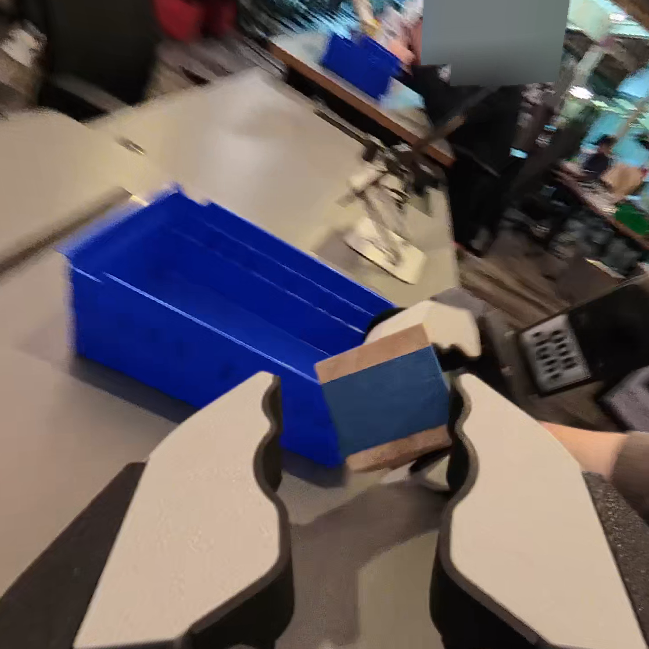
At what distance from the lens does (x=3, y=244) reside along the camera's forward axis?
51.8 centimetres

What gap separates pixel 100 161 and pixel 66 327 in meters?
0.367

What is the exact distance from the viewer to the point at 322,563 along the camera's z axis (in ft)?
1.210

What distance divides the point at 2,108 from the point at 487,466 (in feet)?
8.743

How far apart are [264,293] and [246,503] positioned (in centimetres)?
52.2

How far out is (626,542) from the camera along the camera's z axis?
0.221ft

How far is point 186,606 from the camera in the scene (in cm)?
6.2

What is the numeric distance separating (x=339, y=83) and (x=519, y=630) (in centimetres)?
200.2

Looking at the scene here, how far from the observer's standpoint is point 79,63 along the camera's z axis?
4.217 ft

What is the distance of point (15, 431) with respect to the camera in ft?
1.183

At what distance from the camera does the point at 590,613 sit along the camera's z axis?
0.185 feet

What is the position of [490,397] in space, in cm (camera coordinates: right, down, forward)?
(4.2, 1.9, 11.1)

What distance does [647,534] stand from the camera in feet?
0.225

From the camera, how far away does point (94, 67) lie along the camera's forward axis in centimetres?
134.1

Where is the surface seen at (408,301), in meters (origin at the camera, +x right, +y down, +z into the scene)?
(0.174, -0.034, 0.946)

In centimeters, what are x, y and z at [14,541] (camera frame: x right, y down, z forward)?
(-19.6, 14.2, 29.8)
